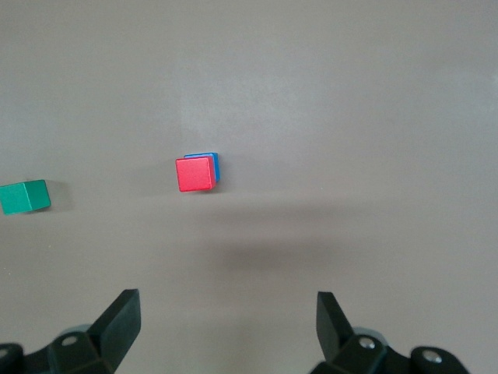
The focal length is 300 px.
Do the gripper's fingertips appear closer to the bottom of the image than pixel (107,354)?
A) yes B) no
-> B
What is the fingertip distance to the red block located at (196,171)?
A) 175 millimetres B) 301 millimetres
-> B
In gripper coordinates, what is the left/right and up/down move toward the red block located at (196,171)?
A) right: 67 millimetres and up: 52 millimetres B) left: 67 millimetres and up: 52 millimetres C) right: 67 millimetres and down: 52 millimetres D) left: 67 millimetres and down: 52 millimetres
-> B
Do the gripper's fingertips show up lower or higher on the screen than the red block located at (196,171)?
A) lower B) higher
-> A
